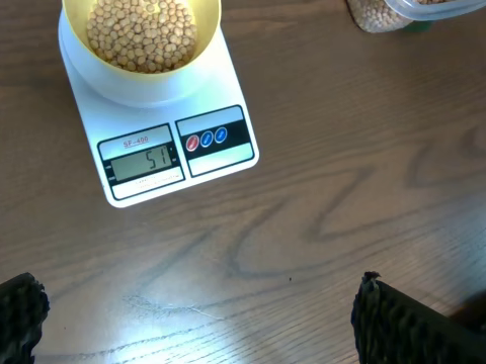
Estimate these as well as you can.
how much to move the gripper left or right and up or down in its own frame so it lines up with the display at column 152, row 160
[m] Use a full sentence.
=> The sideways and vertical offset from the gripper's axis to the display at column 152, row 160 is 0.047 m to the left and 0.043 m down.
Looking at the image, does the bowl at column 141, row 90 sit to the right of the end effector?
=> no
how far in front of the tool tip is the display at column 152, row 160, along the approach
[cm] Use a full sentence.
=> Depth-wise, along the approach, the display at column 152, row 160 lies in front of the fingers by 21.2 cm.
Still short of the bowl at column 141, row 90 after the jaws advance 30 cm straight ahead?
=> no
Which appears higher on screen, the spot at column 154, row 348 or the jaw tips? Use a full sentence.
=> In the camera image, the jaw tips appear higher than the spot at column 154, row 348.
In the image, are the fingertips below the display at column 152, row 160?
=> Yes.
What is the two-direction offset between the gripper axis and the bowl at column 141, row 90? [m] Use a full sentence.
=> The alignment correction needed for the bowl at column 141, row 90 in the gripper's own frame is 0.049 m to the left and 0.023 m up.
